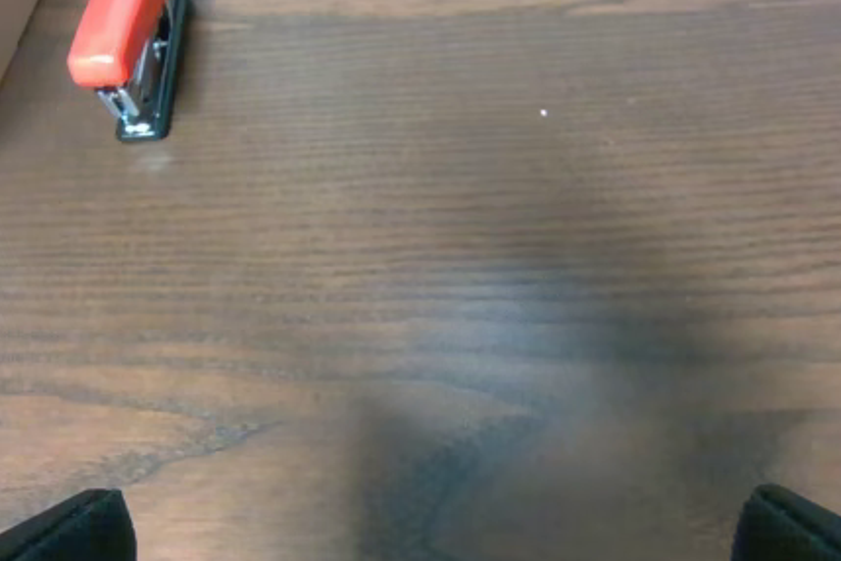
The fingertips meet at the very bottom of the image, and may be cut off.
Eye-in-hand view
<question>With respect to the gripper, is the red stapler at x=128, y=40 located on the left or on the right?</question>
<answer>Measured against the claw, the red stapler at x=128, y=40 lies left.</answer>
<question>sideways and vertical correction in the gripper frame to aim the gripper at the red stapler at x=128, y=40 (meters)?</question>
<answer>The alignment correction needed for the red stapler at x=128, y=40 in the tool frame is 0.108 m to the left and 0.063 m up.</answer>
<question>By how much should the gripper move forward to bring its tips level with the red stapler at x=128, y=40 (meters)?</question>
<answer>The fingertips would draw even with the red stapler at x=128, y=40 after a forward move of 0.171 m.</answer>
